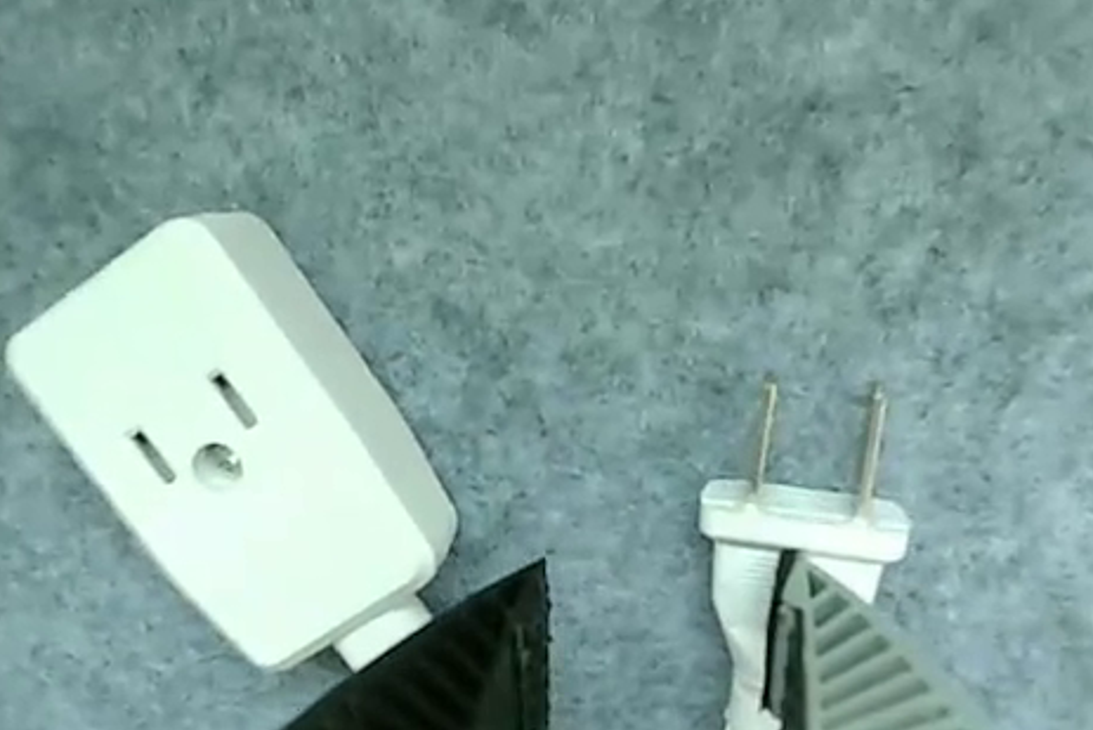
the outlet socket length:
5.0 cm
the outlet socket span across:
3.3 cm
